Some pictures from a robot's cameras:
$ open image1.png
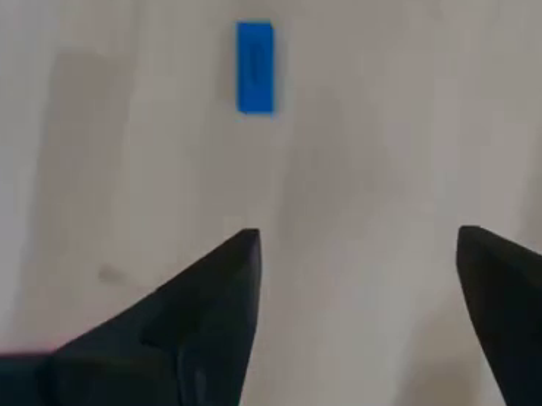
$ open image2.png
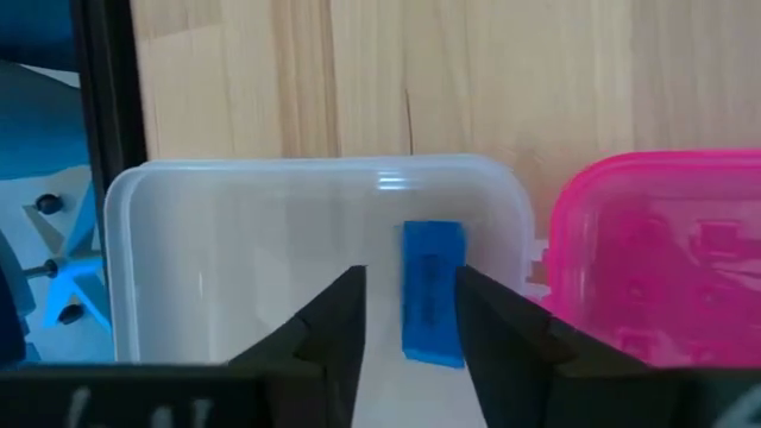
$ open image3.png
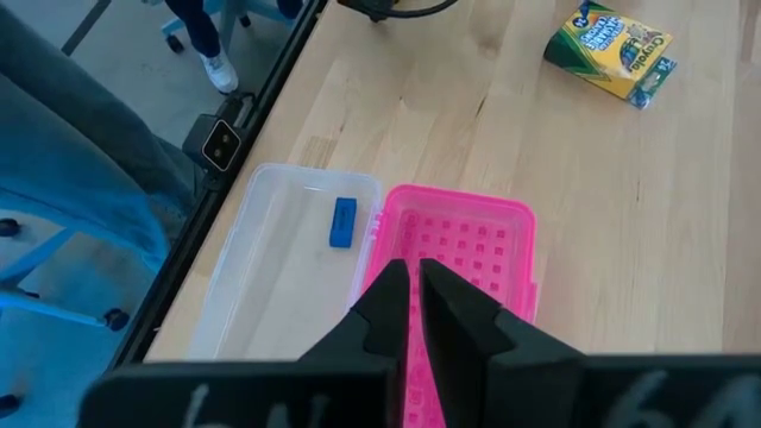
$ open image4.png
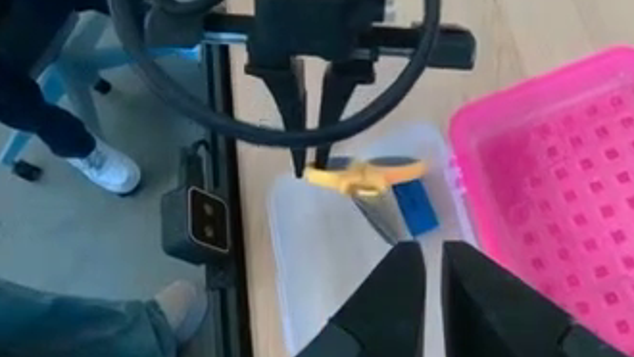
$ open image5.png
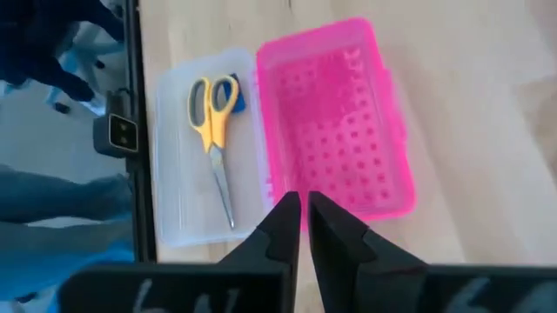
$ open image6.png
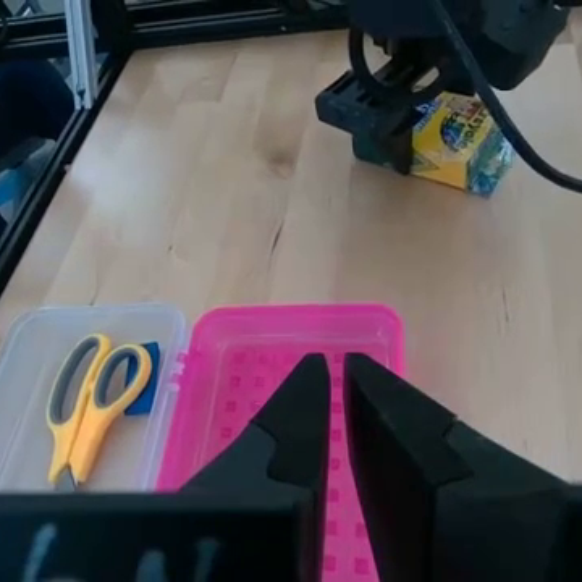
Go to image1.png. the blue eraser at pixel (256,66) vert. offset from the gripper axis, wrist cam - 0.019 m up.
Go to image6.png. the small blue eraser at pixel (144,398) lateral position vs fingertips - 0.108 m left.
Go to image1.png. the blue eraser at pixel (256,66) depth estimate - 0.260 m.
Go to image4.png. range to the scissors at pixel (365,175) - 0.376 m.
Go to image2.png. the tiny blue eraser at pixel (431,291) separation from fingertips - 0.012 m.
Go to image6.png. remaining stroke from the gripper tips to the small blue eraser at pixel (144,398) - 0.206 m.
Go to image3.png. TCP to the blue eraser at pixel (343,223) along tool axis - 0.252 m.
